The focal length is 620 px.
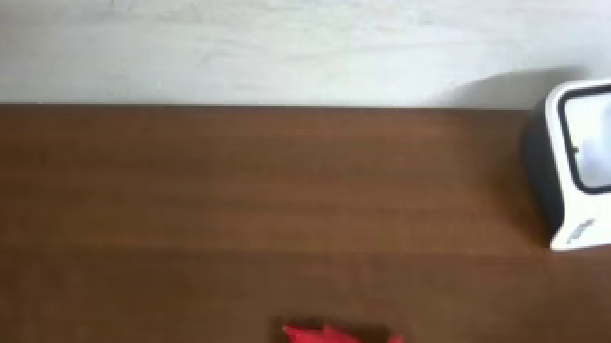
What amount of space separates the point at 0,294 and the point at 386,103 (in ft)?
1.302

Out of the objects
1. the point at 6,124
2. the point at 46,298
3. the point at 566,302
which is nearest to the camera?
the point at 46,298

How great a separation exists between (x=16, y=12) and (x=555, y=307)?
50.6cm

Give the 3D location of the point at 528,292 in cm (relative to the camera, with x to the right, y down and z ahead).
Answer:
(18.5, 10.3, 53.9)

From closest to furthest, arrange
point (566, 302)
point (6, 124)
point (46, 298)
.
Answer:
point (46, 298), point (566, 302), point (6, 124)

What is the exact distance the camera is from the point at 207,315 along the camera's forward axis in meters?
0.505

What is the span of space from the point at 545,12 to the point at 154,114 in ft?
1.148

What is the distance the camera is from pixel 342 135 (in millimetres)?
600

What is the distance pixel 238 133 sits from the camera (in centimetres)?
59.3

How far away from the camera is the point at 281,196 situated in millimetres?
565

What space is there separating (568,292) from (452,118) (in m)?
0.188

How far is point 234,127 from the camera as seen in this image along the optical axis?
59.6cm

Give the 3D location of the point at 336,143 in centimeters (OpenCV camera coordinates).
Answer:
(2.7, -2.6, 59.6)

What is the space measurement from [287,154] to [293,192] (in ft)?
0.133

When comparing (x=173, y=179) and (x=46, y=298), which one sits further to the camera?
(x=173, y=179)

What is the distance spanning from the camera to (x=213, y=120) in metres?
0.598

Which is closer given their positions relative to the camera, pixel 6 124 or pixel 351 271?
pixel 351 271

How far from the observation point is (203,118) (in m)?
0.598

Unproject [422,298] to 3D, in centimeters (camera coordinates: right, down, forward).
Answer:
(9.6, 10.7, 52.9)

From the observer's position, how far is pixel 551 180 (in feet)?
1.749

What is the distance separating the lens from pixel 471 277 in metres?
0.541

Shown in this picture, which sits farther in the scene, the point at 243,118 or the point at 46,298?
the point at 243,118

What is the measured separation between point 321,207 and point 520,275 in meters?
0.178
